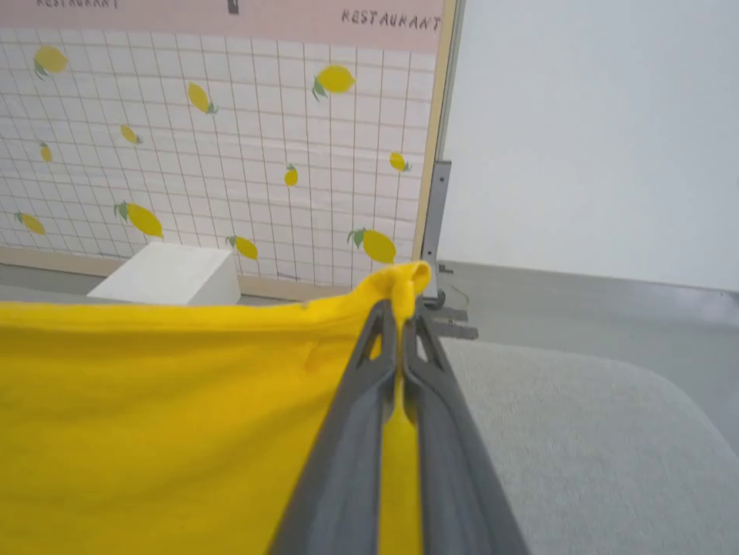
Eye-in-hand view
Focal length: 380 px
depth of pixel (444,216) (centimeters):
102.5
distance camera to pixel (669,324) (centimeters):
102.1
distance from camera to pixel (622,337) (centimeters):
97.6
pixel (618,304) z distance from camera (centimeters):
109.1
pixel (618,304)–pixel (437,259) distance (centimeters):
55.9
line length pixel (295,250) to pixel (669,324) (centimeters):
104.8
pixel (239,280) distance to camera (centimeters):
103.2
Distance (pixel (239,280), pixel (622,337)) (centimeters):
103.3
